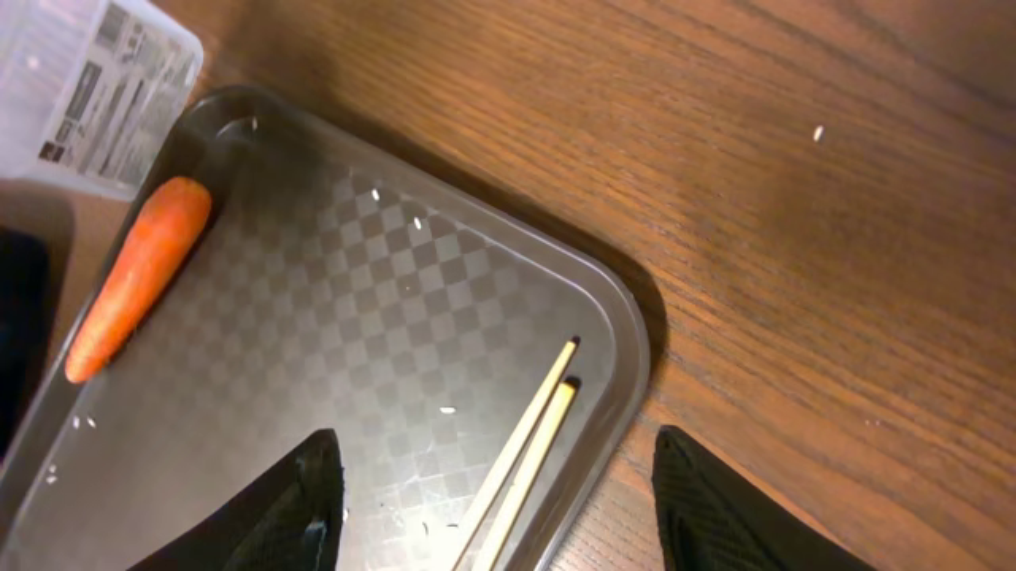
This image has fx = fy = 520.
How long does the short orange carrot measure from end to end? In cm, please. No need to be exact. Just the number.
14
